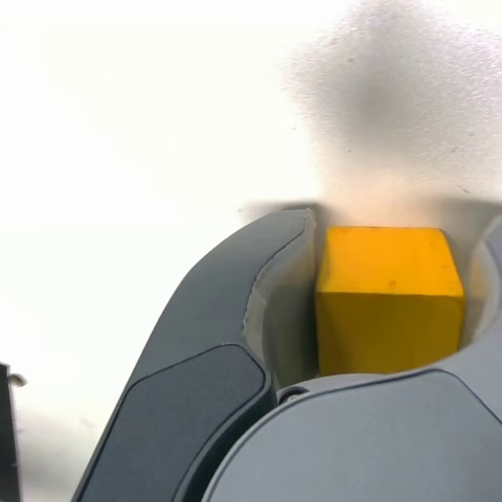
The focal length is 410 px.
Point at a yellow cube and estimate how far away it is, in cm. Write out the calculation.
Pixel: (388, 292)
Edges: (316, 301), (463, 301)
Span in the image = 463 − 316 = 147 px
Actual span ≈ 3.9 cm
Distance = focal length × actual span / span in the image = 410 × 3.9 / 147 = 10.9 cm
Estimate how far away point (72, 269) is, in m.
0.17
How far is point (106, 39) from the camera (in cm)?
12.3
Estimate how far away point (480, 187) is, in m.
0.13
